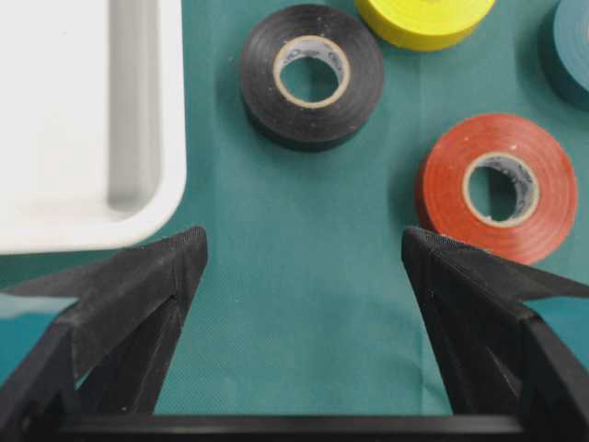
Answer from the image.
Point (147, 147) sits 28 centimetres from the camera.
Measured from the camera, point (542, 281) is 11 centimetres away.
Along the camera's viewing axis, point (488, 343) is 11 centimetres out.
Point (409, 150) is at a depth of 30 centimetres.
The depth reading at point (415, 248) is 15 centimetres.
